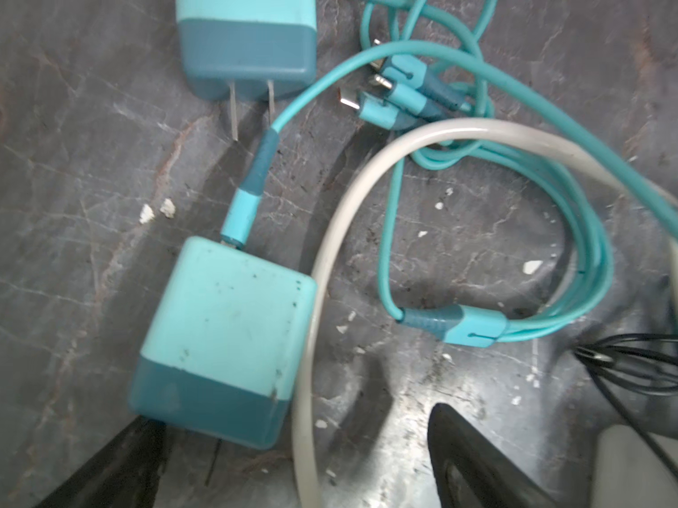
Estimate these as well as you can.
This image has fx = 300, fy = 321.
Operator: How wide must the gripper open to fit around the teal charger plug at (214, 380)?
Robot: 0.041 m.
